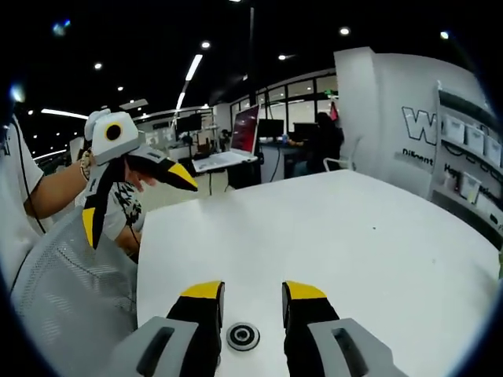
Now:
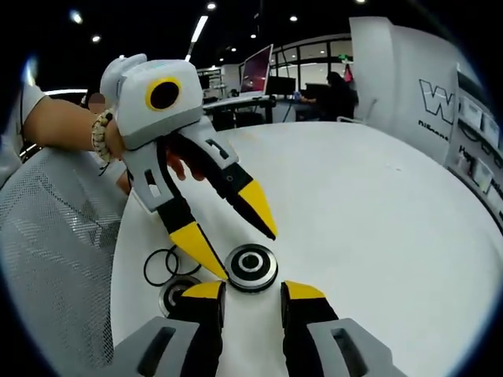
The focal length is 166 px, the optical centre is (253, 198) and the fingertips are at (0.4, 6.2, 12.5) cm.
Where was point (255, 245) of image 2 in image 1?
[244, 324]
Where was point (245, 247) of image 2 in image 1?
[238, 324]
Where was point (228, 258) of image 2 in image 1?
[227, 331]
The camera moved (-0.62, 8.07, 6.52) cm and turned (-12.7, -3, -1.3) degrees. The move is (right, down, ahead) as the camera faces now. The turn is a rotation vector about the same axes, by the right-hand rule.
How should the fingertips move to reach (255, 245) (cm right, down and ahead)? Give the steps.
Same point in image 1: (244, 324)
Lens distortion: too large to triangulate
Estimated depth ≈ 14.0 cm
Right of the camera = (x - centre x) · depth / focal length = (255 - 253) · 14.0 / 166 = 0.2 cm
Down from the camera = (y - centre y) · depth / focal length = (245 - 198) · 14.0 / 166 = 4.0 cm
From the fingertips = (right, down, depth) - fingertips = (0.2, 4.0, 14.0) - (0.4, 6.2, 12.5) = (-0.2, -2.2, 1.5) cm
Between the fingers? no
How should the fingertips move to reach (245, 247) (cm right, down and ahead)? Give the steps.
Same point in image 1: (238, 324)
Lens distortion: too large to triangulate
Estimated depth ≈ 13.8 cm
Right of the camera = (x - centre x) · depth / focal length = (245 - 253) · 13.8 / 166 = -0.7 cm
Down from the camera = (y - centre y) · depth / focal length = (247 - 198) · 13.8 / 166 = 4.1 cm
From the fingertips = (right, down, depth) - fingertips = (-0.7, 4.1, 13.8) - (0.4, 6.2, 12.5) = (-1.1, -2.1, 1.3) cm
Between the fingers? no
